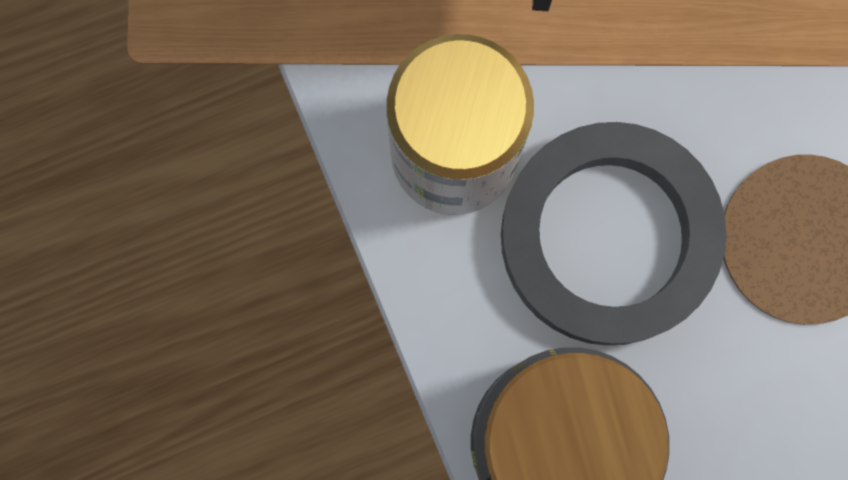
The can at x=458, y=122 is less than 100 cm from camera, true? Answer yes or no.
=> yes
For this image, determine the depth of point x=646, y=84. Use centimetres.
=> 78.3 cm
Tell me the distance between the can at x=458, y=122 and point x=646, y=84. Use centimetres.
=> 16.6 cm
